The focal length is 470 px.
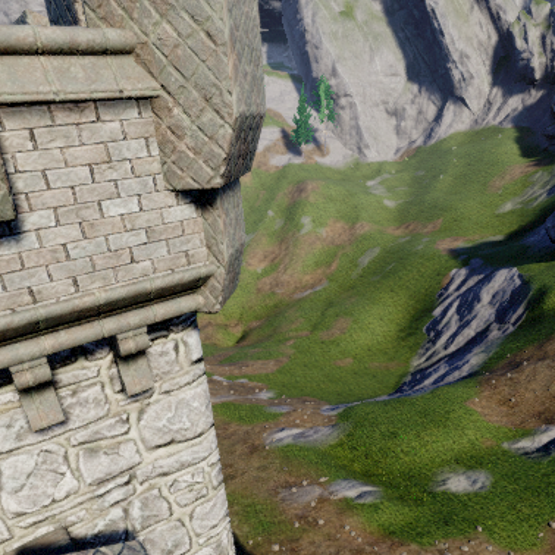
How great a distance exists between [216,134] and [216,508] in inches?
202

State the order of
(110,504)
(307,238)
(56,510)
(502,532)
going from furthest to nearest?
(307,238) > (502,532) > (110,504) > (56,510)

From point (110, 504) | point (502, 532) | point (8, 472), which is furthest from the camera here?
point (502, 532)

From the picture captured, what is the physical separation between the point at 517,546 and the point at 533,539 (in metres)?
0.75

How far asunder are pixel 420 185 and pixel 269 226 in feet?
78.9

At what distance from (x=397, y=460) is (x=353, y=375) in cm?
1610

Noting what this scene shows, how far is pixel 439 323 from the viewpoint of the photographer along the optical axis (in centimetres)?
4320

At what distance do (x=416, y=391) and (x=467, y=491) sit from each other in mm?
12594

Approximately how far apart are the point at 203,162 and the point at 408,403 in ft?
88.9

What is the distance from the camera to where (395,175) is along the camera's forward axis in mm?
80125

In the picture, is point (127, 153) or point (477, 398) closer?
point (127, 153)

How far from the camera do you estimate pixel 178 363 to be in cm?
568

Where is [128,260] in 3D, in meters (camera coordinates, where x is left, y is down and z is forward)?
(1.42, -0.13, 4.60)

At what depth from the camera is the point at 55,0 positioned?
21.7ft

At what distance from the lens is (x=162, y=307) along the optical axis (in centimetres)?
499

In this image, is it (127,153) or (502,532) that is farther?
(502,532)

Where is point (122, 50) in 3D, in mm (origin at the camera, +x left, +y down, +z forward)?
(1294, -1849, 4312)

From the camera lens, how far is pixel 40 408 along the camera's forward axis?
468 cm

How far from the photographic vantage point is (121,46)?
429cm

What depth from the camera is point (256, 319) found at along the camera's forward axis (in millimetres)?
58452

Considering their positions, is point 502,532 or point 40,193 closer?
point 40,193

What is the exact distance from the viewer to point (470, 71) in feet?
266

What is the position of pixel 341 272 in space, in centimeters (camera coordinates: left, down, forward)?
(-819, -27, 6074)
